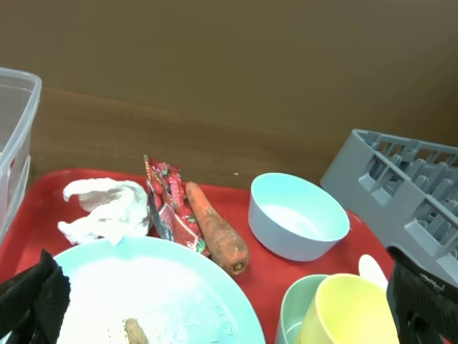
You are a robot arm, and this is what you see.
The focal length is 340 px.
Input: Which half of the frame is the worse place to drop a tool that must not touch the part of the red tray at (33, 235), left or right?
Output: left
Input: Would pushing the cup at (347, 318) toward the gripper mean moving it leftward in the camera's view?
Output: yes
